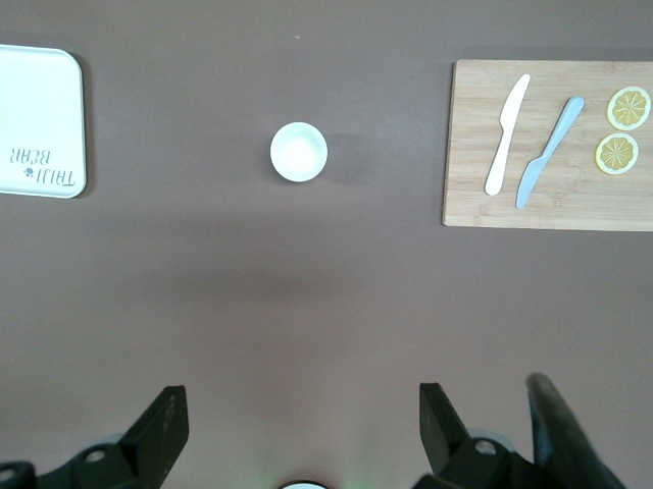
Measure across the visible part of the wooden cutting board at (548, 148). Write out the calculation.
Real span ~ 23.7 cm
Edge pixels: (547, 227), (550, 61)
Apparent span = sqrt((550 - 547)**2 + (227 - 61)**2) = 166 px
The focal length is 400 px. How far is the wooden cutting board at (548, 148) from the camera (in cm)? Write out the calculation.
Depth = focal length * real span / apparent span = 400 * 23.7 / 166 = 57.1 cm
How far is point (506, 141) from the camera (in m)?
0.569
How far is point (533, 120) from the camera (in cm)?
56.4
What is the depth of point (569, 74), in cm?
55.0
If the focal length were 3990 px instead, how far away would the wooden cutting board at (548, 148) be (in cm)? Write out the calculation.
Depth = focal length * real span / apparent span = 3990 * 23.7 / 166 = 569.7 cm
